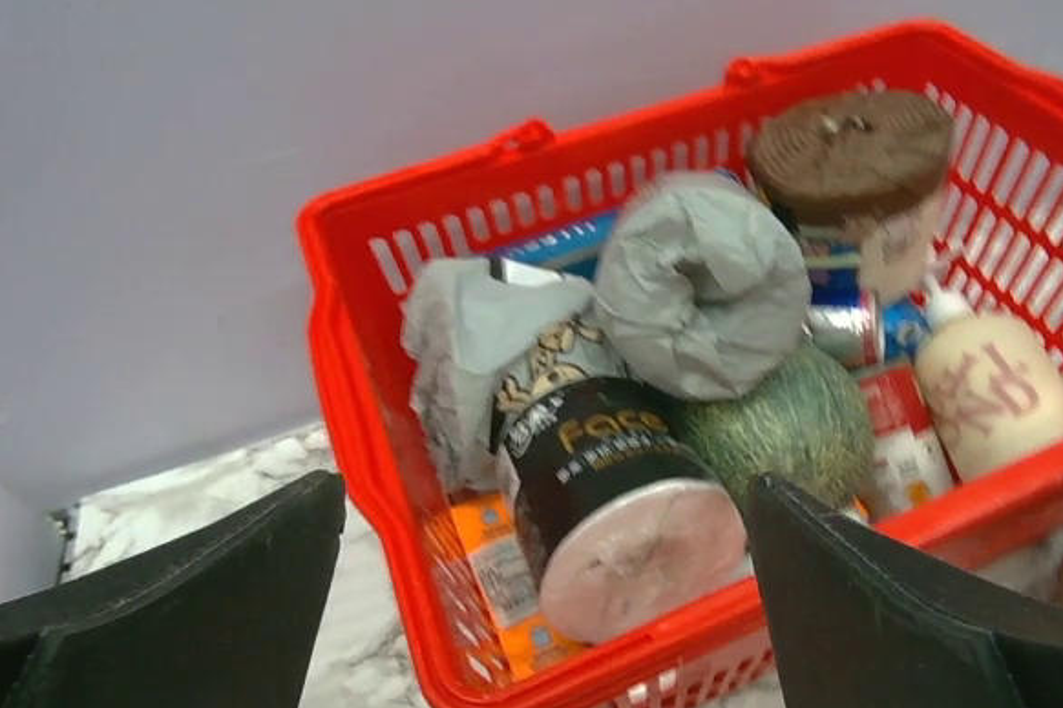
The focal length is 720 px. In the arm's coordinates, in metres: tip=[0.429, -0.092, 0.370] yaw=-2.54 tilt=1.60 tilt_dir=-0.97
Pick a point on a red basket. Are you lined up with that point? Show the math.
Red basket: pixel (1049, 208)
Where the gripper would land if lowered straight down: (582, 683)
Error right in the picture ≈ 0.293 m
Error up in the picture ≈ 0.298 m
Picture right, in the arm's axes = (cos(yaw), sin(yaw)) = (cos(-2.54), sin(-2.54)) = (-0.824, -0.566)
Picture up, in the arm's axes = (-sin(yaw), cos(yaw)) = (0.566, -0.824)
Move = error right × picture right + error up × picture up = 0.293 × (-0.824, -0.566) + 0.298 × (0.566, -0.824) = (-0.073, -0.411) m
Goal = tip + move = (0.429, -0.092) + (-0.073, -0.411) = (0.356, -0.503) m
Distance to move = √((-0.073)² + (-0.411)²) = 0.417 m
Lined up (within 0.02 m)? 0.417 ≥ 0.02, so no
